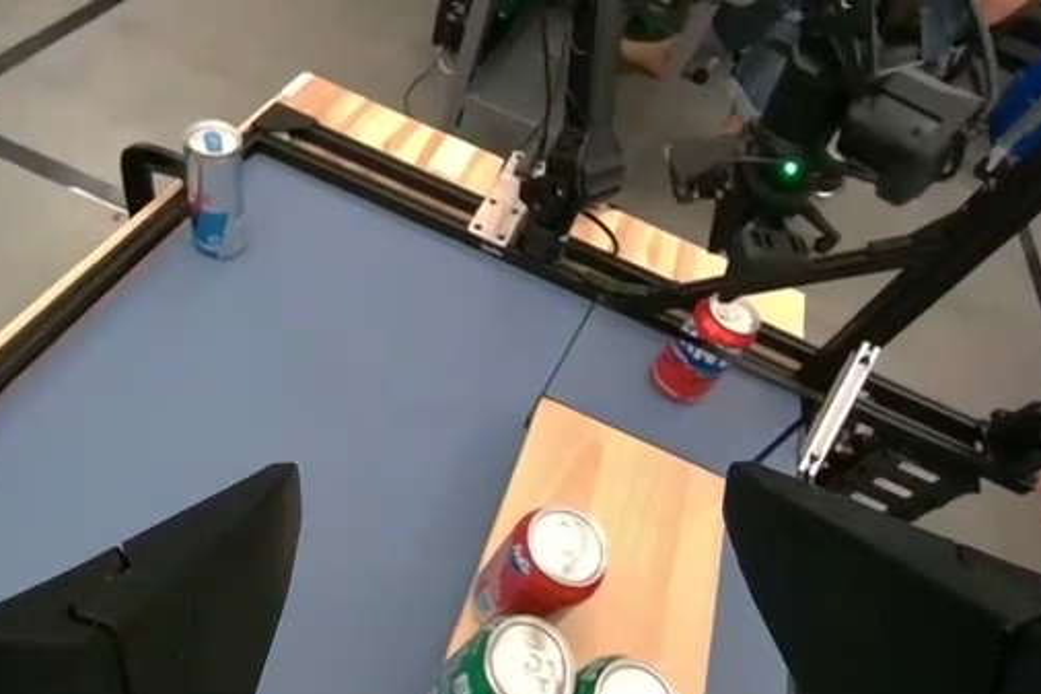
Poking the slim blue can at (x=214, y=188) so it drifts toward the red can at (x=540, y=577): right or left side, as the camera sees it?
left

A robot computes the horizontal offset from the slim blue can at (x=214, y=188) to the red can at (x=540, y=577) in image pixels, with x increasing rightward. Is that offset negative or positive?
positive

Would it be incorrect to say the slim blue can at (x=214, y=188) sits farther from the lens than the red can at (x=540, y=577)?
no

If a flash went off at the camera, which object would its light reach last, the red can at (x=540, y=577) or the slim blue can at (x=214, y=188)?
the slim blue can

